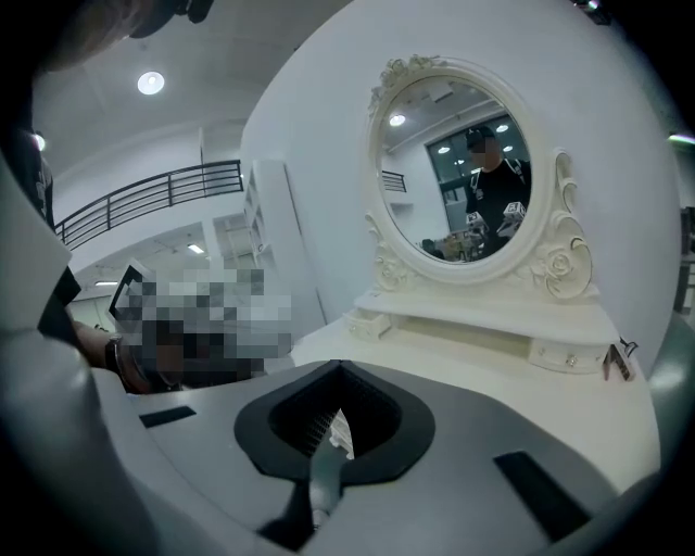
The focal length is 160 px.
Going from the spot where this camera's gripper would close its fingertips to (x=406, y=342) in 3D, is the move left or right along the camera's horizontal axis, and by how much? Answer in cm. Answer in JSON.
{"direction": "right", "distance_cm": 19.0}

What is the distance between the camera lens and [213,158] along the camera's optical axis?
8.480 feet

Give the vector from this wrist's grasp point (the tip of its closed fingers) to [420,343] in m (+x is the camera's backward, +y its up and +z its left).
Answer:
(-0.323, -0.132, -0.224)

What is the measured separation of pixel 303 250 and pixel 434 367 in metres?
1.124

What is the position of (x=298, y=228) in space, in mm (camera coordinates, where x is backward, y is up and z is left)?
(-1194, 390, 364)

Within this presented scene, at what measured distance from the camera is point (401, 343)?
459 mm

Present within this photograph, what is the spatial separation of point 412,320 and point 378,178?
53.2 cm

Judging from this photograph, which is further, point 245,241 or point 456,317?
point 245,241

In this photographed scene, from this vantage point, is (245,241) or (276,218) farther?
(245,241)

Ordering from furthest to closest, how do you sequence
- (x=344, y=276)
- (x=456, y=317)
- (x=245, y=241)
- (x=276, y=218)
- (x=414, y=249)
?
(x=245, y=241)
(x=276, y=218)
(x=344, y=276)
(x=414, y=249)
(x=456, y=317)

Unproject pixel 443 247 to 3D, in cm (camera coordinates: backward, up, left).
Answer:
(-45.8, 10.1, -30.4)

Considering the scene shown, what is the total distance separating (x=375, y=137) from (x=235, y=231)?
3626 millimetres

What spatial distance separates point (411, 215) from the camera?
0.512 m

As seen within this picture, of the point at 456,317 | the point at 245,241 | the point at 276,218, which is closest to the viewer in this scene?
the point at 456,317

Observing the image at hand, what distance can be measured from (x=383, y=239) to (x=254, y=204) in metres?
1.204

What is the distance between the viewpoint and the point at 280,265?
1137 millimetres

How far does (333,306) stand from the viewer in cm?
114.9

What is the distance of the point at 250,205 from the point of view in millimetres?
1367

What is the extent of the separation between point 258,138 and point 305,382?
98.62 inches

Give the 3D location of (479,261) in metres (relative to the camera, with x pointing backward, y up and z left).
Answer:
(-0.365, 0.049, -0.358)

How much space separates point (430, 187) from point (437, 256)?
22.0cm

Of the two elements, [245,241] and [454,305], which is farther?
[245,241]

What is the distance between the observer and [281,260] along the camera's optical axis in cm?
114.1

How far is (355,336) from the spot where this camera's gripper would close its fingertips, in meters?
0.465

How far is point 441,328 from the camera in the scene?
0.465 m

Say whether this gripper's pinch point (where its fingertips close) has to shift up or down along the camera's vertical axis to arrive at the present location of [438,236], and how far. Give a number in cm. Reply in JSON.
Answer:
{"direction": "up", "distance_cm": 18.9}

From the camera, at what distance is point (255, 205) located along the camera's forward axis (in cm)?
119.3
